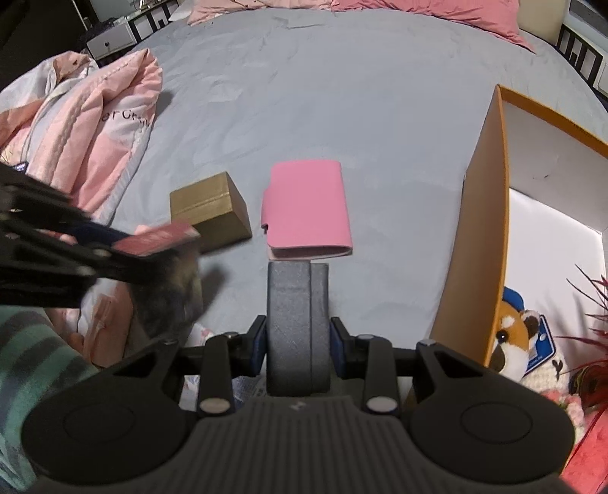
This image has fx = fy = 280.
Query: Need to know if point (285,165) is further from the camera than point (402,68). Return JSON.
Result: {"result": false}
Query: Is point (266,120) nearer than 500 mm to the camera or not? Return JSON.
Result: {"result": true}
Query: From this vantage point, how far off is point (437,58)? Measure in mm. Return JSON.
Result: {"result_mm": 346}
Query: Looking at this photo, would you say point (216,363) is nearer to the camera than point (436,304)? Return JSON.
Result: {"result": true}
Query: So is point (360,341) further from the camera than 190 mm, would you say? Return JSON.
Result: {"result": false}
